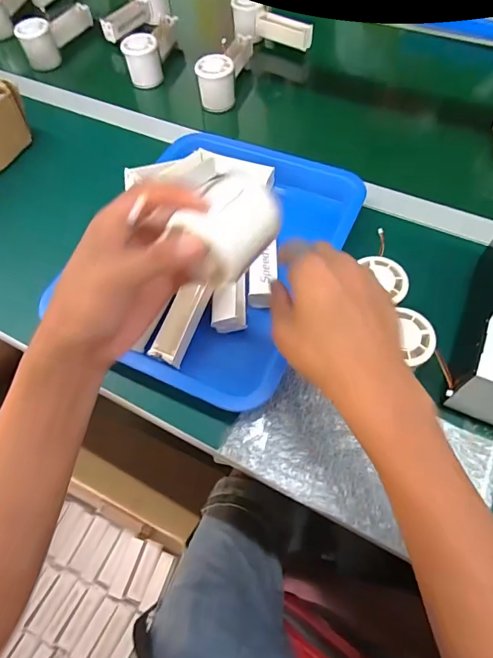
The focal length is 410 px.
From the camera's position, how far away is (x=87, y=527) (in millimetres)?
855

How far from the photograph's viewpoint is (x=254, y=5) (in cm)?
71.5

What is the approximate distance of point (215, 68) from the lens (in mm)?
611

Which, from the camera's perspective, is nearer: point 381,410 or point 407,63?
point 381,410

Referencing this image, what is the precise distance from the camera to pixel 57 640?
741 mm

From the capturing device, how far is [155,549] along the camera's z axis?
800 millimetres

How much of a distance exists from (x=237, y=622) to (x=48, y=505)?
29.2 centimetres

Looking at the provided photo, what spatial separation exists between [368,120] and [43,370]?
1.118m

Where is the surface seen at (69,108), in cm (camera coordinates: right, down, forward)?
(-27.4, -33.9, 62.8)

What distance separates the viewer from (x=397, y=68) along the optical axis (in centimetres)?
102.0

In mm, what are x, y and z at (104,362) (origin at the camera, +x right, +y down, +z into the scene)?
(-101, 24, 292)

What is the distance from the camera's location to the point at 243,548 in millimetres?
550

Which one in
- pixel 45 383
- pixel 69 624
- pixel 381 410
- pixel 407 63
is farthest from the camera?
pixel 407 63

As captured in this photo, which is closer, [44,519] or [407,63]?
[44,519]

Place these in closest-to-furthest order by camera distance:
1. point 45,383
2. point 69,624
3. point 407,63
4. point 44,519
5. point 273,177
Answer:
point 45,383 → point 44,519 → point 273,177 → point 69,624 → point 407,63

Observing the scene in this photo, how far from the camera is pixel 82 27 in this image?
79.2cm

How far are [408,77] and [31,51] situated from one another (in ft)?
2.760

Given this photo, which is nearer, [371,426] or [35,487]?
[371,426]

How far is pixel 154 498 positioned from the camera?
0.682 metres

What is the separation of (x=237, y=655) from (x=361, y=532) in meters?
0.235

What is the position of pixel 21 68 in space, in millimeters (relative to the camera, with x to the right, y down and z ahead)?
(-494, -571, 894)

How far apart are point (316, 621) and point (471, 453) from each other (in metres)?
0.622

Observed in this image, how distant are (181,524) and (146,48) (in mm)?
780
